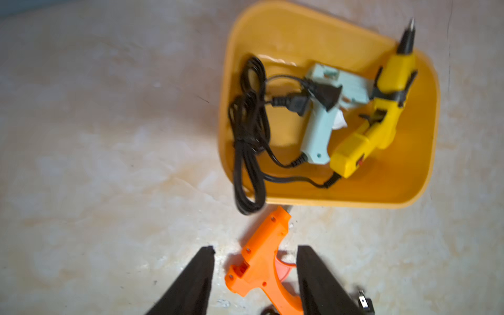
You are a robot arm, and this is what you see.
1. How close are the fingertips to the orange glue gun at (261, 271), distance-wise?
0.128 meters
